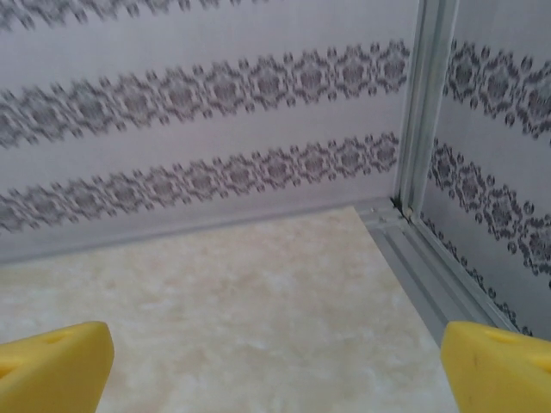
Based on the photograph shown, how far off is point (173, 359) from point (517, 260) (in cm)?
40.4

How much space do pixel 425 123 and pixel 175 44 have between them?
1.188 feet

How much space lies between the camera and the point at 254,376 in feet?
1.105

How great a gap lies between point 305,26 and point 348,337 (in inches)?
14.56

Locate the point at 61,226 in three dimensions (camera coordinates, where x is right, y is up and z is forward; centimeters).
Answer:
(-32.3, -2.5, 50.6)

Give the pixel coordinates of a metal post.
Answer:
(422, 103)

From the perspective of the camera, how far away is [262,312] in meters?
0.399

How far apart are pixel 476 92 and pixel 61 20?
1.569 ft

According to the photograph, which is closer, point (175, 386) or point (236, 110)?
point (175, 386)

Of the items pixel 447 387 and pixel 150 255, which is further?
pixel 150 255

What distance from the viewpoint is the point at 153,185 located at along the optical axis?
49.7 centimetres

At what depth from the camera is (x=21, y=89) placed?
392mm

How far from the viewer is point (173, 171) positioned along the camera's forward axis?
49.2 centimetres

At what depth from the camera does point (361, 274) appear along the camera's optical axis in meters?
0.437

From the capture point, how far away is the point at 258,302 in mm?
412

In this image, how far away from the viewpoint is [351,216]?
0.537m

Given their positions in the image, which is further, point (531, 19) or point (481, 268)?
point (481, 268)

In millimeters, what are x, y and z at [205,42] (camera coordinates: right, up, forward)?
(-84, 201, 403)
